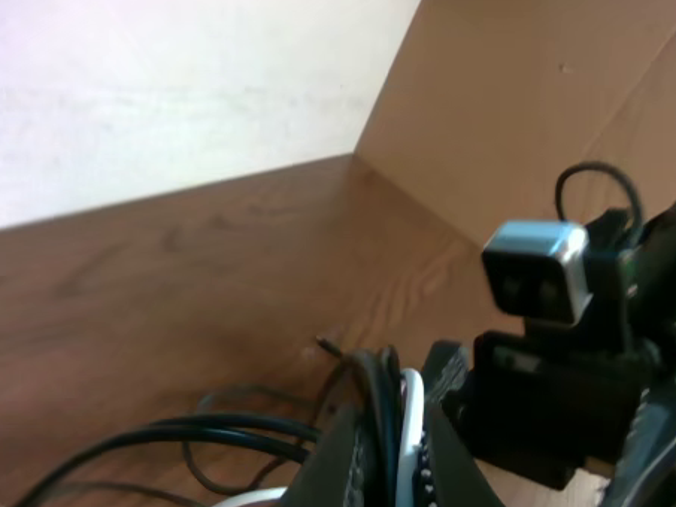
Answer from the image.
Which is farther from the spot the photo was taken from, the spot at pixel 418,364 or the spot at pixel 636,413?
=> spot at pixel 418,364
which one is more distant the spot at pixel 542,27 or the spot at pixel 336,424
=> spot at pixel 542,27
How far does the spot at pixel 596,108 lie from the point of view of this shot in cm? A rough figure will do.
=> 78
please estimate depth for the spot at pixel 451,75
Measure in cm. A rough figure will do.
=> 90
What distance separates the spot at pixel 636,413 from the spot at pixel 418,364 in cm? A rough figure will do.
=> 46
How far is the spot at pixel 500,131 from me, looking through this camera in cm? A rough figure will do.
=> 88
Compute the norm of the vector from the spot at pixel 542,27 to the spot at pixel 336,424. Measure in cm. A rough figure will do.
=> 89
